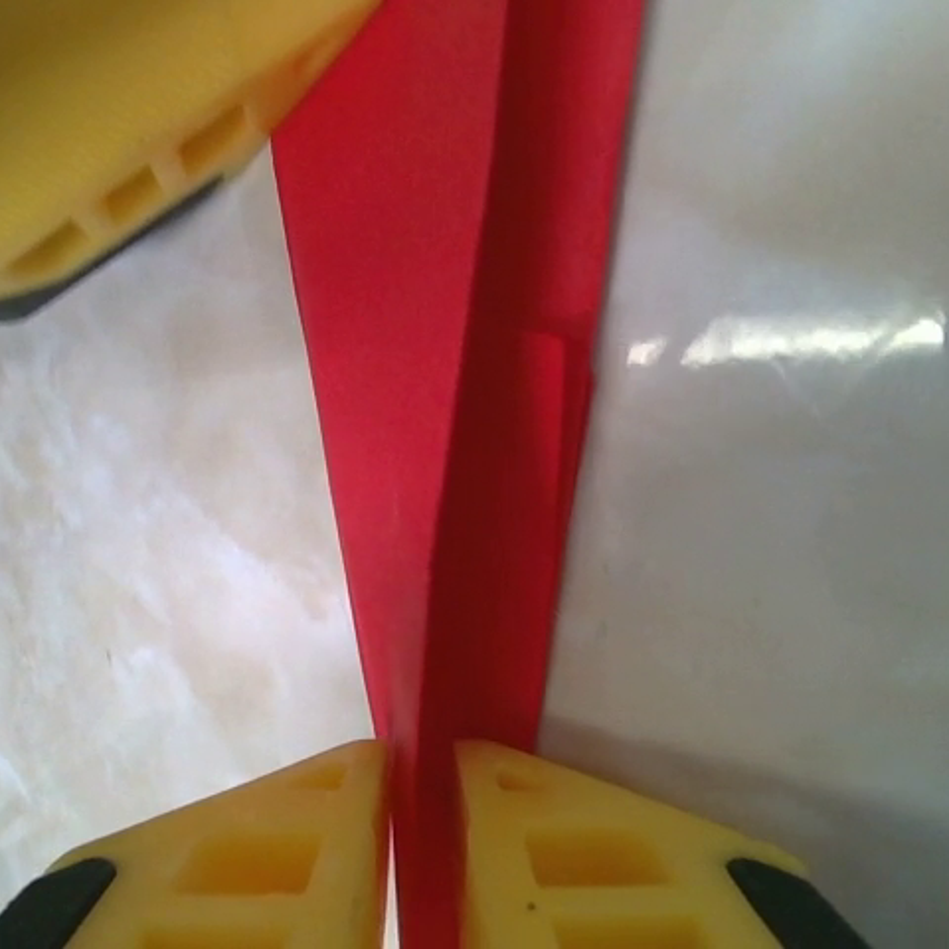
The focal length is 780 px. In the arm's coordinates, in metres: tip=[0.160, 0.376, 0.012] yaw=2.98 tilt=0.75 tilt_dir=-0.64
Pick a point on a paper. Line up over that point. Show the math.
Paper: at (457, 396)
Spot straight below the gripper: (425, 776)
Gap right in the picture ~ 0.004 m
Gap up in the picture ~ 0.045 m
Picture right, in the arm's axes = (cos(yaw), sin(yaw)) = (cos(2.98), sin(2.98)) = (-0.987, 0.161)
Picture up, in the arm's axes = (-sin(yaw), cos(yaw)) = (-0.161, -0.987)
Move = gap right * picture right + gap up * picture up = 0.004 * (-0.987, 0.161) + 0.045 * (-0.161, -0.987) = (-0.011, -0.044) m
Goal = tip + move = (0.160, 0.376) + (-0.011, -0.044) = (0.149, 0.332) m
Length of the move = sqrt((-0.011)**2 + (-0.044)**2) = 0.045 m
Lined up already (within 0.02 m)? 0.045 >= 0.02, so no
